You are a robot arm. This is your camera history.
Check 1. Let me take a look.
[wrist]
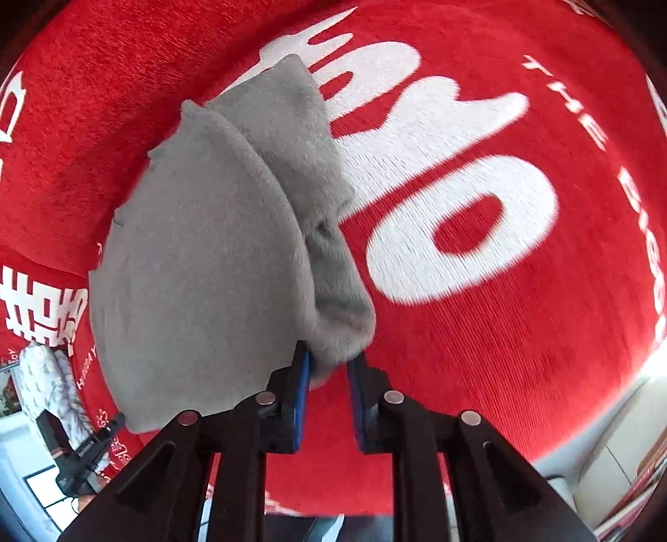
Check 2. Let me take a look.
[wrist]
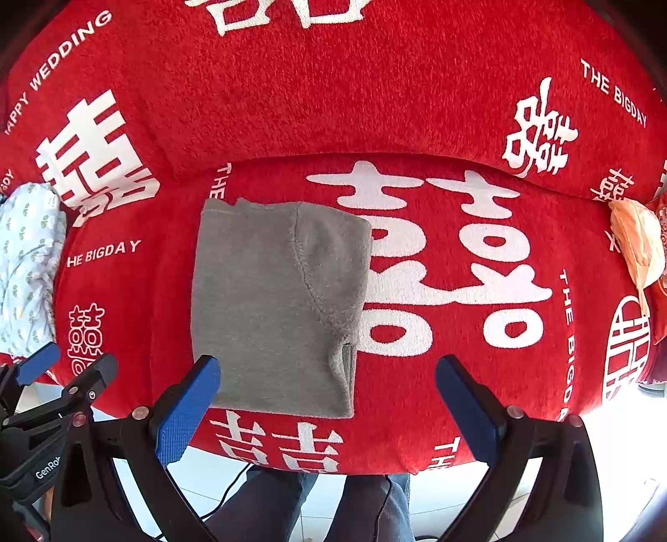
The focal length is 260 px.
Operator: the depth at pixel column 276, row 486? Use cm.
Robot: 37.6 centimetres
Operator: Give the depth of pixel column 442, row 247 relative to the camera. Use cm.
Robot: 36.3 centimetres
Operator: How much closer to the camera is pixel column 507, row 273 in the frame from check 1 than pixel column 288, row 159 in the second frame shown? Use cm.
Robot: 32.1 centimetres
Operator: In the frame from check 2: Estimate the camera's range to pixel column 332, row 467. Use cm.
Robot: 33.2 centimetres
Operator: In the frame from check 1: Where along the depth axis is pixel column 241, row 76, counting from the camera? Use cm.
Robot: 19.8 centimetres
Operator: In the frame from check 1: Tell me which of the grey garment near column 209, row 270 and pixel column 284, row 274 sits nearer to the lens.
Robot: pixel column 284, row 274
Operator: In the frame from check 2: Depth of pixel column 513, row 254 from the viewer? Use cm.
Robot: 34.7 centimetres
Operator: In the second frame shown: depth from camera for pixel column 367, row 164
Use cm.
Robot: 42.2 centimetres
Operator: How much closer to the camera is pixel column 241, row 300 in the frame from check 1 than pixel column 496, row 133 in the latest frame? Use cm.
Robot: 12.3 centimetres
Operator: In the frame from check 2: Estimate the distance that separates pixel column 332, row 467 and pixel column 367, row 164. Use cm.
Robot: 52.1 centimetres
